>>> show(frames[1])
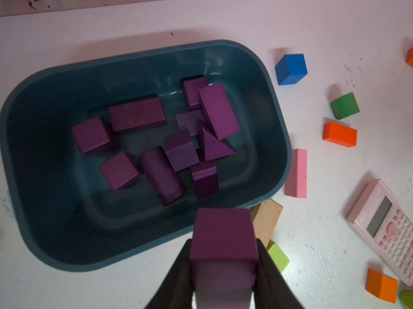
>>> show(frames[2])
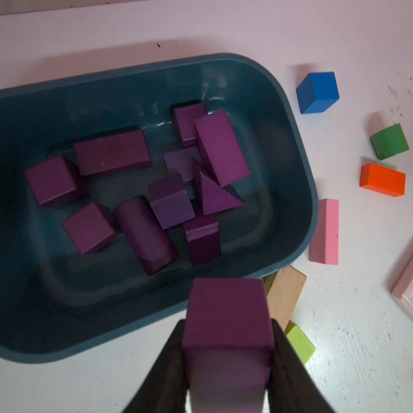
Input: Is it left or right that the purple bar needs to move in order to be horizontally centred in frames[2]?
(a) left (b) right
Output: (b) right
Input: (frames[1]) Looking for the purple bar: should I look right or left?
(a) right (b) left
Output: (b) left
